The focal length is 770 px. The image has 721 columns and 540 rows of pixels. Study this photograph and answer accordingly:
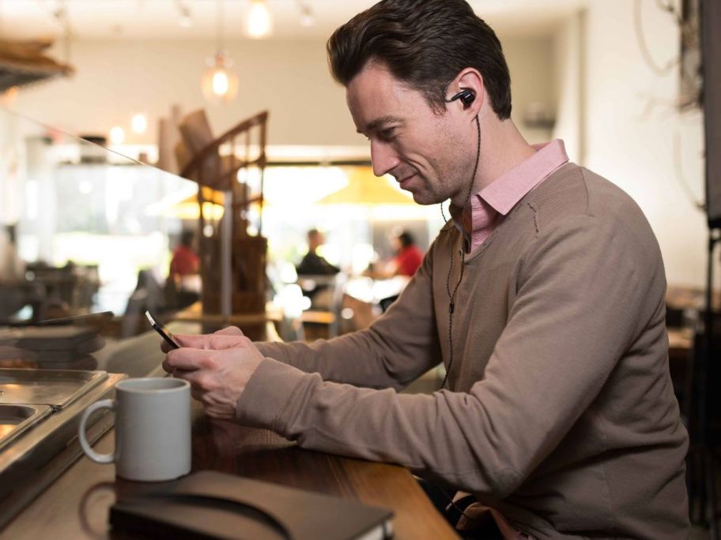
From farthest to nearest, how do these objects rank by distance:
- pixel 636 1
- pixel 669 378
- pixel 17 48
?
pixel 636 1, pixel 17 48, pixel 669 378

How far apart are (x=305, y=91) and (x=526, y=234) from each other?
25.6ft

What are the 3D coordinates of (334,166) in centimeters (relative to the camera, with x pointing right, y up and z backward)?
(-31, 125, -921)

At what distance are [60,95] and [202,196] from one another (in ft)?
23.5

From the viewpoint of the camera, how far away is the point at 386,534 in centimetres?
57

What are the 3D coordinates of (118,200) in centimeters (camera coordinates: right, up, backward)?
(-59, 17, -186)

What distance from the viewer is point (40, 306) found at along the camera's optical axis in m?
1.63

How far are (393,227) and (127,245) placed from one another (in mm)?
8327

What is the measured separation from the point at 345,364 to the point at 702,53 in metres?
1.45

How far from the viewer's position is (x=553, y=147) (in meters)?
1.12

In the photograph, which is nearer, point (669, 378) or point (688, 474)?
point (669, 378)

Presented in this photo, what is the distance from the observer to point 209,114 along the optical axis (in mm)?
8266

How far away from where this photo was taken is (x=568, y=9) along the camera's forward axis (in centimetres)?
767

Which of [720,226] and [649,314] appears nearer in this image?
[649,314]

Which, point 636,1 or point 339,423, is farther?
point 636,1

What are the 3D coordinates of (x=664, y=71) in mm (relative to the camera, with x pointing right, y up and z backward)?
(2098, 1372, -5285)

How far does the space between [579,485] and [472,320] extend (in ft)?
0.86

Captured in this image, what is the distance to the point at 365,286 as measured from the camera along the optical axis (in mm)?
9188

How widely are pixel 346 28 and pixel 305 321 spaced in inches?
199

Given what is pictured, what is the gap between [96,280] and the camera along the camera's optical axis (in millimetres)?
1797

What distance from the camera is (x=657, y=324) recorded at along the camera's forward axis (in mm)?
983

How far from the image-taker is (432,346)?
1354mm

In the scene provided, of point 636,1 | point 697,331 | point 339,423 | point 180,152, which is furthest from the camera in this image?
point 636,1
